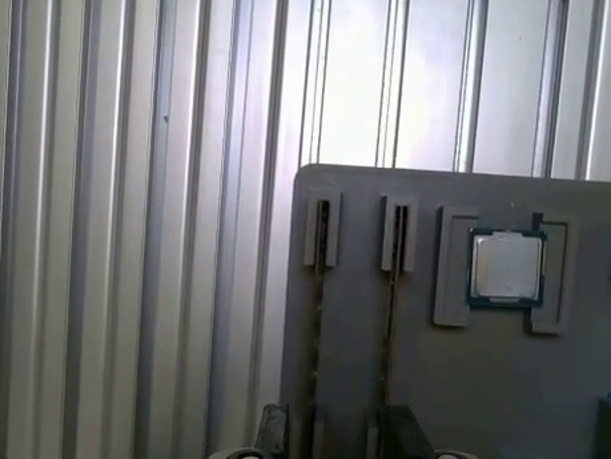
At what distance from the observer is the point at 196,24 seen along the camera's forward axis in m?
0.269

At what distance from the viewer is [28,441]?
277mm

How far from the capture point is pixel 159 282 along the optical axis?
0.888 feet

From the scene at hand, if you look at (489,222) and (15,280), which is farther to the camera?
(15,280)

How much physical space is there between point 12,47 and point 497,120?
25.0cm

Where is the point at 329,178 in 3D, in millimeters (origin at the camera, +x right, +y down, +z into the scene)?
(12, -24, 259)

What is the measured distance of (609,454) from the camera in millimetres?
241

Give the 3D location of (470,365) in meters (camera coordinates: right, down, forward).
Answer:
(0.081, 0.067, 0.255)

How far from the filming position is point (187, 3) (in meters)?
0.269

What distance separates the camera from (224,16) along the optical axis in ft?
0.881

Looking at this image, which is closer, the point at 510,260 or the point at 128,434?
the point at 510,260

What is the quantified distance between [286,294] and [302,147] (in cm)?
7.4

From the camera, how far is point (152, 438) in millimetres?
272

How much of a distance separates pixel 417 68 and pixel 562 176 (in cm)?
8.7

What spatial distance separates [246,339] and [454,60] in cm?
17.3

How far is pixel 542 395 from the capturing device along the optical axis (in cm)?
25.2

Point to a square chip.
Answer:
(506, 268)

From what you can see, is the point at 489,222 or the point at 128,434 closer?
the point at 489,222
